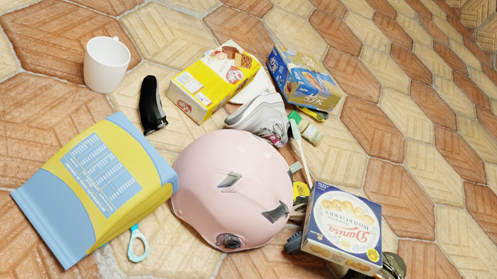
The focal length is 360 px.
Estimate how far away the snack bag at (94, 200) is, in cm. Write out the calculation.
Edge pixels: (36, 231), (153, 146)
True size across the view ≈ 22.9 cm
Size in pixels = sqrt((153 - 36)^2 + (231 - 146)^2) = 145 px
Depth = focal length * true size / size in pixels = 360 * 22.9 / 145 = 56.9 cm
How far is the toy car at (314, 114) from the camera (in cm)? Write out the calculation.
Edge pixels: (296, 107), (328, 115)
True size across the view ≈ 9.5 cm
Size in pixels = sqrt((328 - 296)^2 + (115 - 107)^2) = 33 px
Depth = focal length * true size / size in pixels = 360 * 9.5 / 33 = 103.6 cm
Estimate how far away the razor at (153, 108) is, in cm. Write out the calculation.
Edge pixels: (143, 78), (156, 131)
True size across the view ≈ 11.3 cm
Size in pixels = sqrt((156 - 143)^2 + (131 - 78)^2) = 55 px
Depth = focal length * true size / size in pixels = 360 * 11.3 / 55 = 74.0 cm
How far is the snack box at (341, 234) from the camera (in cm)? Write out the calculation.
Edge pixels: (305, 215), (381, 244)
True size across the view ≈ 15.5 cm
Size in pixels = sqrt((381 - 305)^2 + (244 - 215)^2) = 81 px
Depth = focal length * true size / size in pixels = 360 * 15.5 / 81 = 68.9 cm
